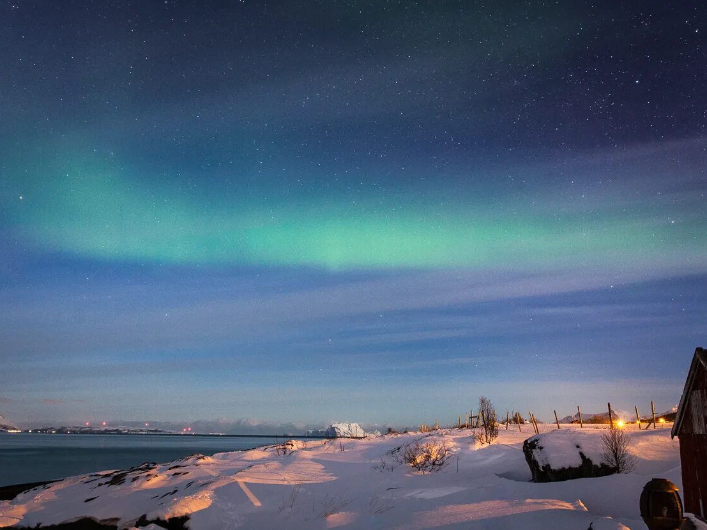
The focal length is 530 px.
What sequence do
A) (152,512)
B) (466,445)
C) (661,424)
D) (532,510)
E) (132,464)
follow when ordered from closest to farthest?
(532,510)
(152,512)
(466,445)
(661,424)
(132,464)

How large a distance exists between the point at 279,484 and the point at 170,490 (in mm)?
4574

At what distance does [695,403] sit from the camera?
16455mm

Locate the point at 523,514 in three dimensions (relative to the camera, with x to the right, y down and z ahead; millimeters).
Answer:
(4078, 6024, 12533)

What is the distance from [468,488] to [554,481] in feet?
11.3

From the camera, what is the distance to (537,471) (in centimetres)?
1824

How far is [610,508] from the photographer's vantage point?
1528 centimetres

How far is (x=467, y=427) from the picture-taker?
148 feet

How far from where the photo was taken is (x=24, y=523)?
20245mm

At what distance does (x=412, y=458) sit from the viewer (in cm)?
2288

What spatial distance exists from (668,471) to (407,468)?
9790 mm

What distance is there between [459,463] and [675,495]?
39.1ft

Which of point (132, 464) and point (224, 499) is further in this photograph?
point (132, 464)

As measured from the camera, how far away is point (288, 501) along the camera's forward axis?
17.3 m

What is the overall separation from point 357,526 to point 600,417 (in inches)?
1924

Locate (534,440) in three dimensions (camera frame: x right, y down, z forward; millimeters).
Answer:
(6625, 6435, 19181)

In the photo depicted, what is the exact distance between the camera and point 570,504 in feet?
43.5

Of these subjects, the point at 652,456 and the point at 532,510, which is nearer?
the point at 532,510

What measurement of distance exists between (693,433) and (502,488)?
6.24m

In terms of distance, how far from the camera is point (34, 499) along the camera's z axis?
24.1 metres

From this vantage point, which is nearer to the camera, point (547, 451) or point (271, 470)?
point (547, 451)

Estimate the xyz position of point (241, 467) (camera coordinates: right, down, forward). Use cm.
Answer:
(-534, 966, 2493)

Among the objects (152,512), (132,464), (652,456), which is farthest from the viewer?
(132,464)
